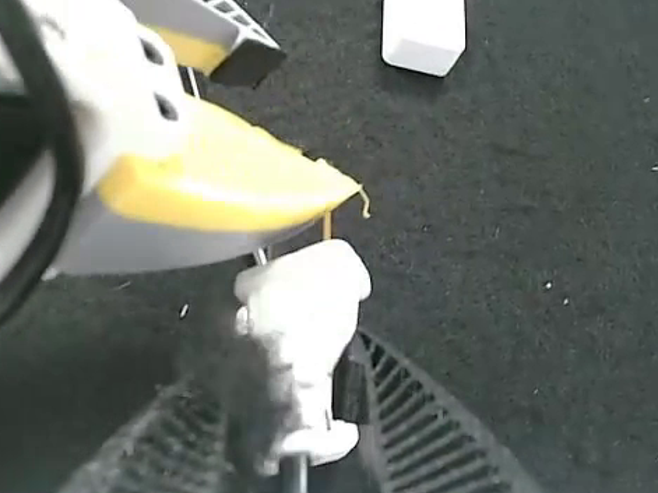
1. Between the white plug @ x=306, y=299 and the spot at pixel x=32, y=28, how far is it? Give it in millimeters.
59 mm
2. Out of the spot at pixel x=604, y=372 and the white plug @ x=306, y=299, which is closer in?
the white plug @ x=306, y=299
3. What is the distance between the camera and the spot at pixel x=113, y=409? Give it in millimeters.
188 mm
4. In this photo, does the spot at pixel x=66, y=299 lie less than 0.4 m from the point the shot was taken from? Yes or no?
yes
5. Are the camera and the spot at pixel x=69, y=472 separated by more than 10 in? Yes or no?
no
